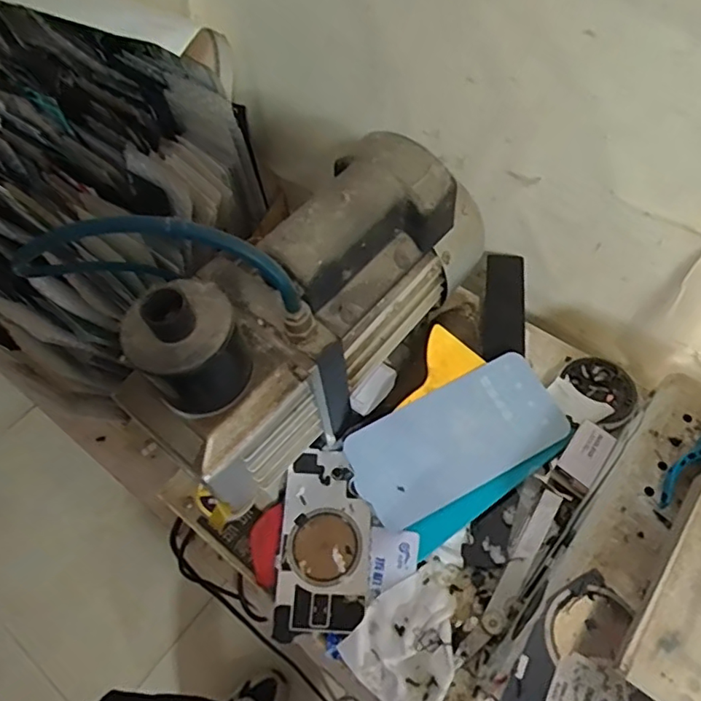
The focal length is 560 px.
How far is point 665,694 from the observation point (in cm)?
23.9

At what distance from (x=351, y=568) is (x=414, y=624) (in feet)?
0.184

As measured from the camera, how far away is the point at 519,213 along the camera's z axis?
49.7cm

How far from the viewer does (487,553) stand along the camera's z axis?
0.392 meters

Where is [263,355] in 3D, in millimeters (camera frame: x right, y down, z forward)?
(-51, 3, 326)

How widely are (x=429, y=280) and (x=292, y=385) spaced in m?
0.137

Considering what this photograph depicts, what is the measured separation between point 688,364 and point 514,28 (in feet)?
1.024

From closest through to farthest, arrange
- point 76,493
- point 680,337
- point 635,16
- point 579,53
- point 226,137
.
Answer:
point 635,16 < point 579,53 < point 680,337 < point 226,137 < point 76,493

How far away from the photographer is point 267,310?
13.26 inches

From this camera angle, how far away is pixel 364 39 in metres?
0.499

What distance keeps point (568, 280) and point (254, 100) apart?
43.8 cm

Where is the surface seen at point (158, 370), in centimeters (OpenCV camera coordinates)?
(-9.3, 1.0, 27.0)

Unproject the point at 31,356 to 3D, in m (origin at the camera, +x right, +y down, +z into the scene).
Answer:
(-0.333, 0.006, 0.582)

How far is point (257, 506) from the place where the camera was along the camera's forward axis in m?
0.432

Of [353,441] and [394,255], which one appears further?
[353,441]

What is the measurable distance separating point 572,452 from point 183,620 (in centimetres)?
130.3

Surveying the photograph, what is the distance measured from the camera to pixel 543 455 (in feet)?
1.353

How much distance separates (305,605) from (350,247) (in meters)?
0.246

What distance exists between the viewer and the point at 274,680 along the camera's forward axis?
4.126 ft

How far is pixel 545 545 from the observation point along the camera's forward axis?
0.384 metres

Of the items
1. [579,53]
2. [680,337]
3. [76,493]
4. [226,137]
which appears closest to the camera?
[579,53]

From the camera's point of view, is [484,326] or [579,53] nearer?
[579,53]

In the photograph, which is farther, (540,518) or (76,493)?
(76,493)
